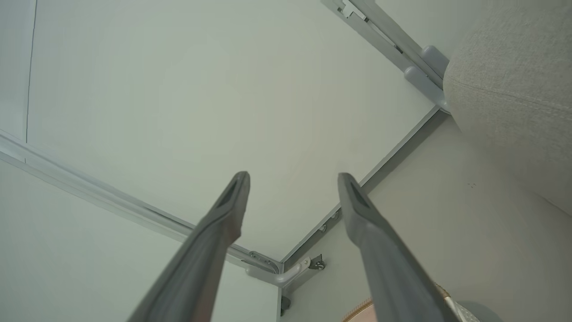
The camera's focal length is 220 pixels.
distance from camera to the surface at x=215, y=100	0.709 metres
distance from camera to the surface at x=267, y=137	0.766 metres
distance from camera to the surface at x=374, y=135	0.745 metres
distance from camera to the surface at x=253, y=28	0.610 metres
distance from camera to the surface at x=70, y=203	0.723 metres
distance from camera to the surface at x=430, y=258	0.543 metres
